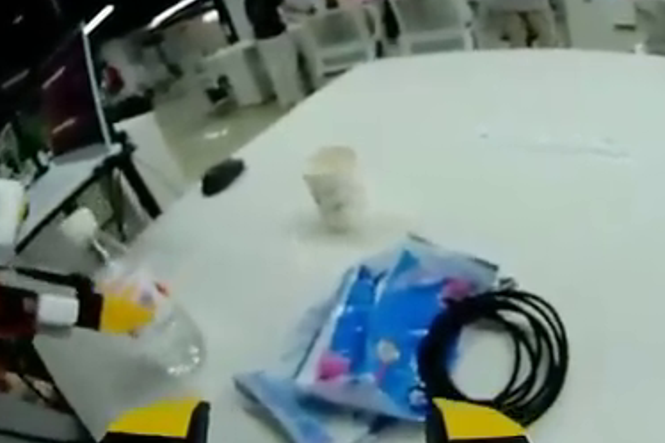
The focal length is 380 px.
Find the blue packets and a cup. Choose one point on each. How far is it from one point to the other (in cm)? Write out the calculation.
Blue packets: at (370, 337), depth ≈ 25.9 cm
Cup: at (335, 184), depth ≈ 39.6 cm
Difference in the image plane ≈ 12.4 cm
Depth difference = 39.6 - 25.9 = 13.7 cm
Distance = sqrt(difference in the image plane^2 + depth difference^2) = sqrt(12.4^2 + 13.7^2) = 18.5 cm
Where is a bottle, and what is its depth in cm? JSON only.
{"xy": [162, 333], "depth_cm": 29.3}
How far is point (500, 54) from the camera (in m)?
0.849
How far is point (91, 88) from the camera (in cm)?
53.7
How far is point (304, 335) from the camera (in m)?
0.312
